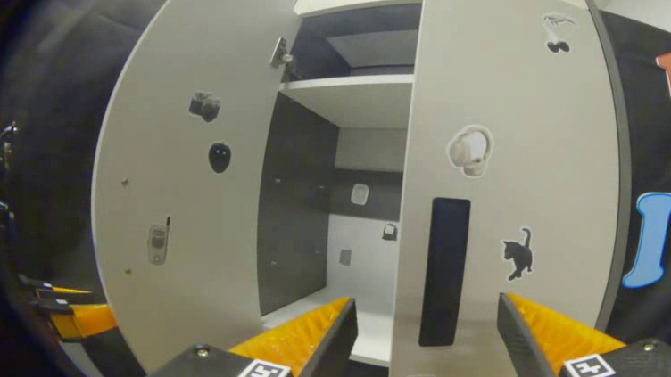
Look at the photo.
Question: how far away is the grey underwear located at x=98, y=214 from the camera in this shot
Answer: I'd need a view that shows the grey underwear, and this one doesn't.

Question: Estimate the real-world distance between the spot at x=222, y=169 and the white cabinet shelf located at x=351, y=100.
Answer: ~25.5 centimetres

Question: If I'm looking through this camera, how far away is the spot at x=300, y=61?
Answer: ~46.7 centimetres

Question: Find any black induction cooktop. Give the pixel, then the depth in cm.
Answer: I can't tell, because I don't see any black induction cooktop.

